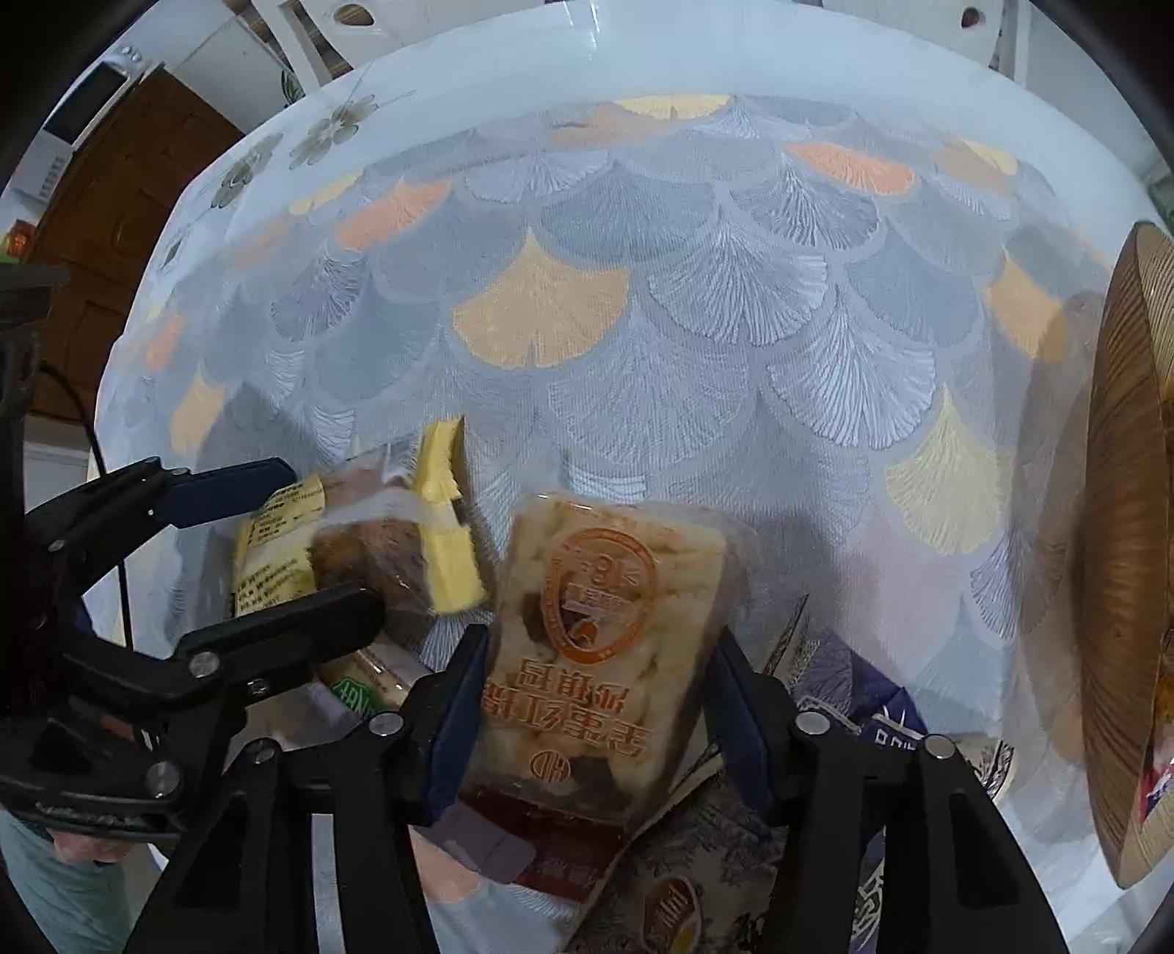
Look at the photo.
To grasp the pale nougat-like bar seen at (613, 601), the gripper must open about 4.6 centimeters.
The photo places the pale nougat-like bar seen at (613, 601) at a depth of 9.3 centimeters.
